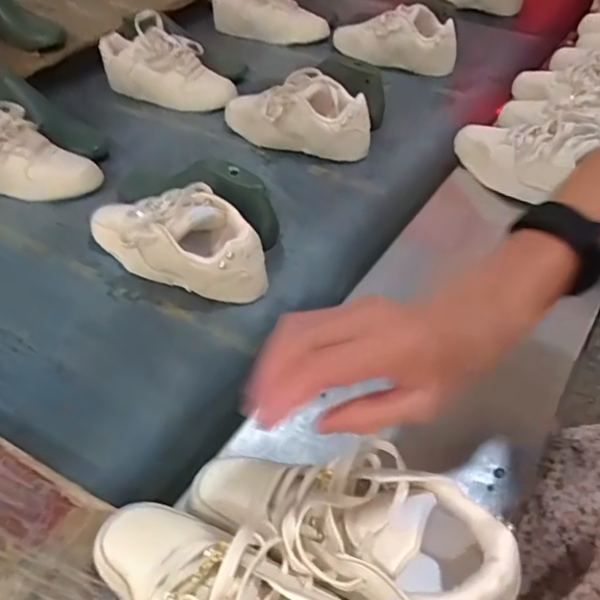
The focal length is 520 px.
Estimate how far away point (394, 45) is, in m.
0.99
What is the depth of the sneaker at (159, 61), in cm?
92.2
